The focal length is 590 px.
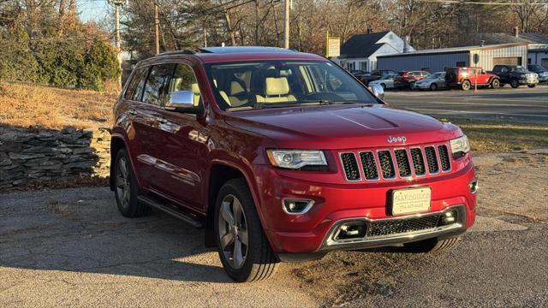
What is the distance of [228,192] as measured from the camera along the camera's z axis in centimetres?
471

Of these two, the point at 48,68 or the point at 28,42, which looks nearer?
the point at 28,42

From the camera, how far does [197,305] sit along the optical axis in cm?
429

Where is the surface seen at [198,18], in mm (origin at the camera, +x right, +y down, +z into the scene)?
(-7766, -13908, 60938)

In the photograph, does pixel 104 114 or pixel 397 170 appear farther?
pixel 104 114

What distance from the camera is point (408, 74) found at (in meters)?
49.8

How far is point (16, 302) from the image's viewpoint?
4.42 meters

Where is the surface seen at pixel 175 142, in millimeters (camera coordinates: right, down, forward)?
(-926, -109, 5617)

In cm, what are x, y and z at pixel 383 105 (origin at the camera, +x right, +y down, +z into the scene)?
(101, -45, 553)

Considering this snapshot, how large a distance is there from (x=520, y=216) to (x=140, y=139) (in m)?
4.39

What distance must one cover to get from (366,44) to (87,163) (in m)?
68.3

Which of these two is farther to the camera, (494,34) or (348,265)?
(494,34)

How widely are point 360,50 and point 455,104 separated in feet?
161

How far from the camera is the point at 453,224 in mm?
4613

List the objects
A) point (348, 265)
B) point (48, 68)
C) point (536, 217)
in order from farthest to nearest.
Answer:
point (48, 68) → point (536, 217) → point (348, 265)

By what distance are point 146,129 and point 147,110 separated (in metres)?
0.22

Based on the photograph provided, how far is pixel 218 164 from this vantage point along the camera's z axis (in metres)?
4.86

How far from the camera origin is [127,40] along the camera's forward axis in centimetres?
6238

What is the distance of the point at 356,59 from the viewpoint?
75375 mm

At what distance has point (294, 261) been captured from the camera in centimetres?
432

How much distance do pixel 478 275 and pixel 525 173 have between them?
5530 millimetres

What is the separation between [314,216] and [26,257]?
301 centimetres

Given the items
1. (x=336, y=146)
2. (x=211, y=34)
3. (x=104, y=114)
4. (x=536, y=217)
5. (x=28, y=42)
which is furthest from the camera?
(x=211, y=34)
